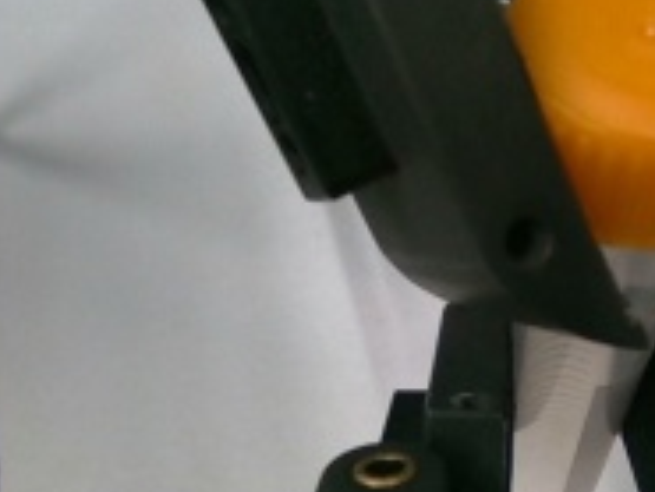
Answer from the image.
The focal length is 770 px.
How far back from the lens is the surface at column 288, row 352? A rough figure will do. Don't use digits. Twenty-six centimetres.
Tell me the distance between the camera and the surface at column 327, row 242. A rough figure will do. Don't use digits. Twenty-seven centimetres.
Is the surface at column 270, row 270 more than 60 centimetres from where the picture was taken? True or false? False.
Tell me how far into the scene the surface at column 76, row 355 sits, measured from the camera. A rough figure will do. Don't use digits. Twenty-eight centimetres.
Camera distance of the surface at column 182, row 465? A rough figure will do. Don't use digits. Twenty-four centimetres.
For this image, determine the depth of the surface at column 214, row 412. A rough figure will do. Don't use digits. Twenty-five centimetres.
